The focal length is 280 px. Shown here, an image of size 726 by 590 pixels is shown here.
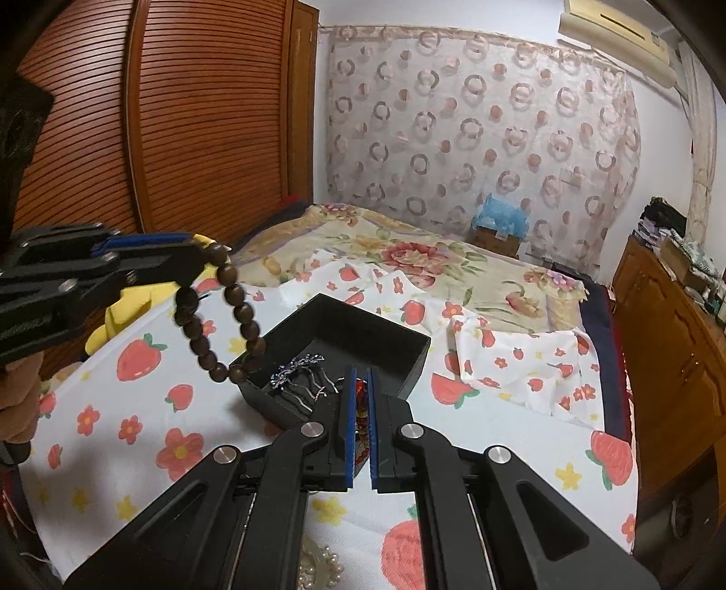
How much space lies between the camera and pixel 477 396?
0.852 feet

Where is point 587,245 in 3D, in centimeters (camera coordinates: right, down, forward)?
(154.3, -41.7, 141.8)

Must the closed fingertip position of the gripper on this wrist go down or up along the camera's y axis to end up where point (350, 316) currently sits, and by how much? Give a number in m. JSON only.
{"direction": "up", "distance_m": 0.027}

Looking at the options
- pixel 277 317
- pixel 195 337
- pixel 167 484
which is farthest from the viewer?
pixel 277 317

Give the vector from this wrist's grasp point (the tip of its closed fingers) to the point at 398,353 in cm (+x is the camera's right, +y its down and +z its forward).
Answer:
(3.4, 1.0, 13.8)

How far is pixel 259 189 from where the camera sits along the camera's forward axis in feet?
3.548

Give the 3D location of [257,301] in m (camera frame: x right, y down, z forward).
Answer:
(-0.147, -0.007, 0.376)

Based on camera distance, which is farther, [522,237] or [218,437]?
[522,237]

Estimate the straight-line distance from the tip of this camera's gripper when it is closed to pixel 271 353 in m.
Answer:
0.153

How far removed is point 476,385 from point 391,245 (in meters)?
0.792

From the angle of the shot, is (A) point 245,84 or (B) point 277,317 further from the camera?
(A) point 245,84

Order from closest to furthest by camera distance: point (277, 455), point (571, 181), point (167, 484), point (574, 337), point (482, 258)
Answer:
point (277, 455)
point (167, 484)
point (574, 337)
point (482, 258)
point (571, 181)

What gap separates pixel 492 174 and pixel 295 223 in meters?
1.358

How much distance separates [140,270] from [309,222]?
3.865ft

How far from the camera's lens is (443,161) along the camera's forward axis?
1690 mm

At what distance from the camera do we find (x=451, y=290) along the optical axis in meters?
0.942

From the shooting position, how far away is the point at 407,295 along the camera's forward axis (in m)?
0.852

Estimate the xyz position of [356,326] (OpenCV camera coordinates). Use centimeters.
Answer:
(-0.5, 2.0, 28.3)

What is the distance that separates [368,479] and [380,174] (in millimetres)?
2095

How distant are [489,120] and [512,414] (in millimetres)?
1877

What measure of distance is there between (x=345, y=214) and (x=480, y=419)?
1228mm

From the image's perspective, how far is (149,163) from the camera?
584mm

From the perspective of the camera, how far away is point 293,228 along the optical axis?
1126 mm

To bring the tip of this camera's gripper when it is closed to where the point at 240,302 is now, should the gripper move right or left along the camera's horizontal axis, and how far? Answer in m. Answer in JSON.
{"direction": "left", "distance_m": 0.071}

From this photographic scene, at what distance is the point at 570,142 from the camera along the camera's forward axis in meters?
1.177

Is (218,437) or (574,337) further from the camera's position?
(574,337)

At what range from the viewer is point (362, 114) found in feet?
5.653
